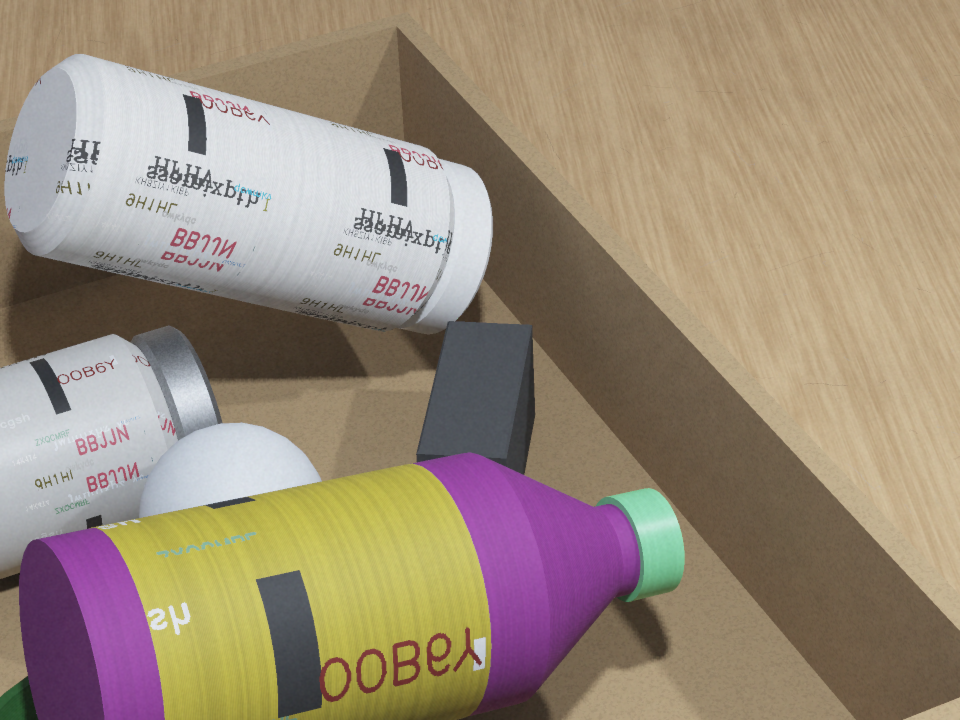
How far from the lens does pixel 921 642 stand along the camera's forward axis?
671 millimetres

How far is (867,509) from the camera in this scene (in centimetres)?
68.9

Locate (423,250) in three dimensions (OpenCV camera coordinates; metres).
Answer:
(-0.018, -0.035, 0.799)

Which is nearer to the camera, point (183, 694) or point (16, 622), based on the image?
point (183, 694)

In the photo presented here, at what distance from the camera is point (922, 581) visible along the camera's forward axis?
66.4 centimetres

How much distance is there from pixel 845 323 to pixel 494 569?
280 mm

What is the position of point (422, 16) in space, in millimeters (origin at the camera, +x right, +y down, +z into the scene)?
(-25, -148, 1072)

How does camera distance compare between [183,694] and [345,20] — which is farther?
[345,20]

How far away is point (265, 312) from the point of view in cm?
89.8

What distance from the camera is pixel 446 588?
25.03 inches

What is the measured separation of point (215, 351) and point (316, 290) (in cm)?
9.9

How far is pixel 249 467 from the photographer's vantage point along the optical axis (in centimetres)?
72.6

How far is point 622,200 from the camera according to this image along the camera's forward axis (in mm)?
952

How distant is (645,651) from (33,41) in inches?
18.06

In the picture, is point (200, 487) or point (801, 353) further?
point (801, 353)

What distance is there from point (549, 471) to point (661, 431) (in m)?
0.045

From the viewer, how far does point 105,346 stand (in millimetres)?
779
